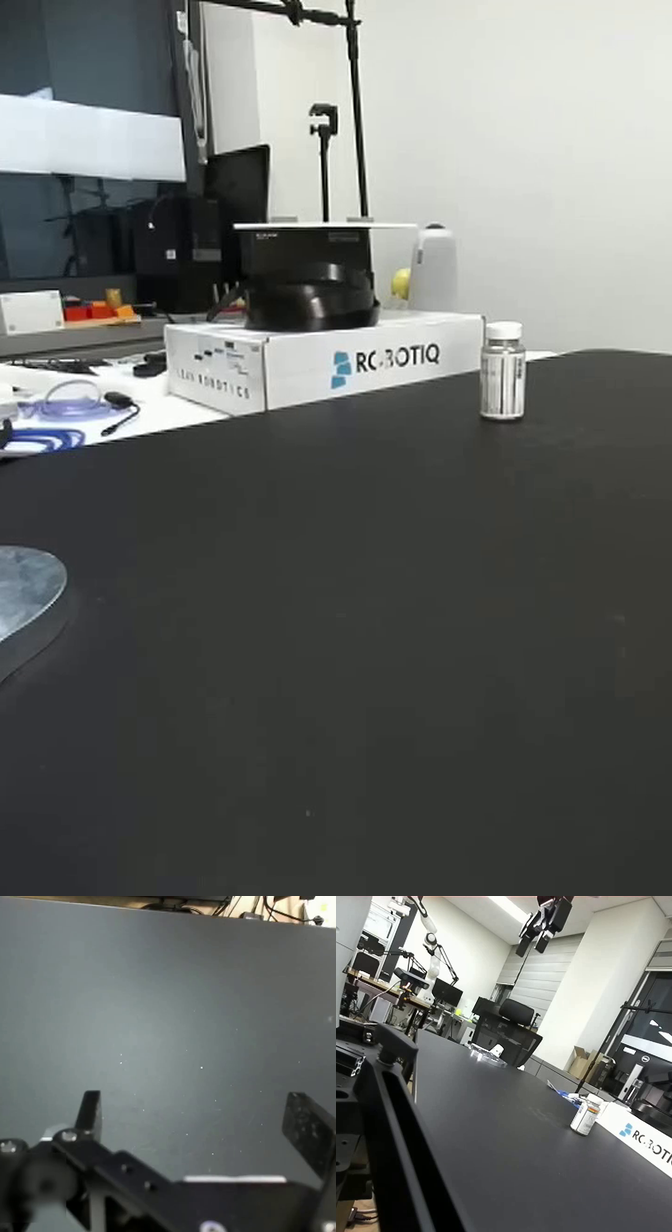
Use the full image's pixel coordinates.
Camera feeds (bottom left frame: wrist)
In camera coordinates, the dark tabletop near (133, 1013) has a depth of 48.8 cm.
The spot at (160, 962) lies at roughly 47.1 cm from the camera.
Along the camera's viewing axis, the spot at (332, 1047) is 53.5 cm out.
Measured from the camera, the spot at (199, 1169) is 58.1 cm away.
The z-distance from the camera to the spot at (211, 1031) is 50.9 cm.
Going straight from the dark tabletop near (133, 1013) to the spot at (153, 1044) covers 5.5 cm.
